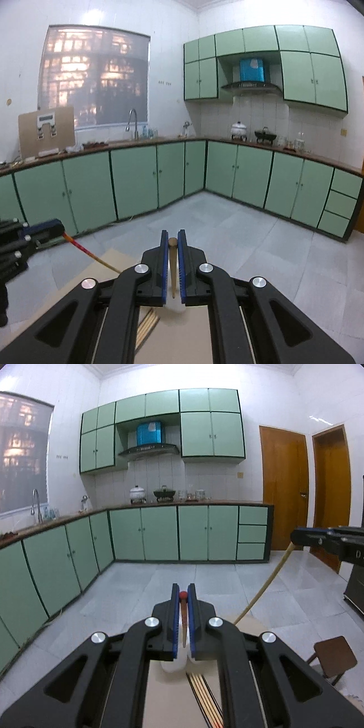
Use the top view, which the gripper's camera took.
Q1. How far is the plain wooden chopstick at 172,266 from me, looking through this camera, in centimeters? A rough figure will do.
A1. ~12 cm

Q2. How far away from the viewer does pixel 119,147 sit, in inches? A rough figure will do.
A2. ~57 in

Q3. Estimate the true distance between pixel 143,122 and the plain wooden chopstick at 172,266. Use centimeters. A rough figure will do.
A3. ~226 cm

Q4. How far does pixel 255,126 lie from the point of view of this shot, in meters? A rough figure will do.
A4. ~2.28 m

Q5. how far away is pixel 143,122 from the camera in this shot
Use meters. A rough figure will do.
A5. ~2.15 m

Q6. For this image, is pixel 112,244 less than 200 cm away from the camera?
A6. yep

